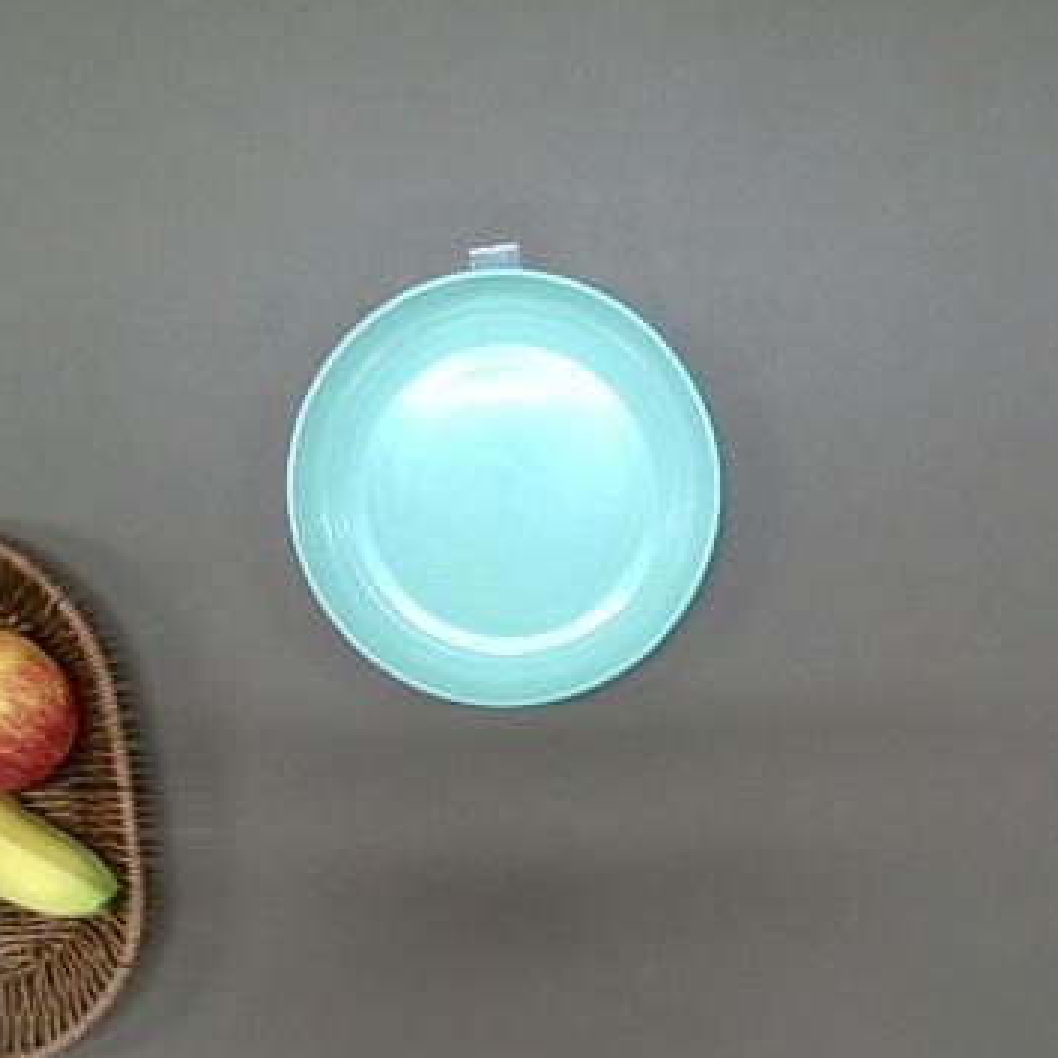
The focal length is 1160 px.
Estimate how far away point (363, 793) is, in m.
0.575
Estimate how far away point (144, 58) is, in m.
0.522
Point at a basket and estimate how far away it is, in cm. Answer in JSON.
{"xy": [31, 978], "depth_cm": 58.4}
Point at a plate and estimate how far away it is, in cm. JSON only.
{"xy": [503, 455], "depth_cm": 54.1}
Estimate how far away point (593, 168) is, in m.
0.525
